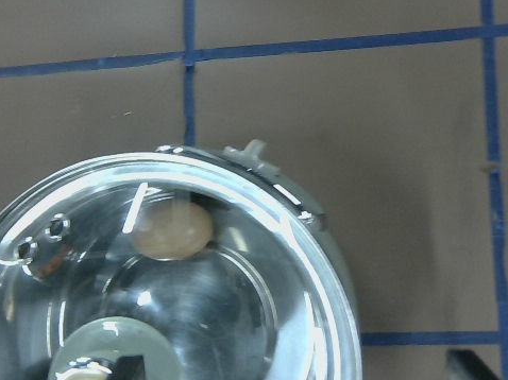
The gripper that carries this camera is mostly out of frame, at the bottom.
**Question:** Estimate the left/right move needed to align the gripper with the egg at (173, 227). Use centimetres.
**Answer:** left by 6.9 centimeters

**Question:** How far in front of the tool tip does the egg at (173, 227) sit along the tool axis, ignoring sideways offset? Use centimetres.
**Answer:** about 18.3 centimeters

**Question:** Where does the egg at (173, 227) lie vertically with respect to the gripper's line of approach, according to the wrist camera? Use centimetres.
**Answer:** up by 1.2 centimeters

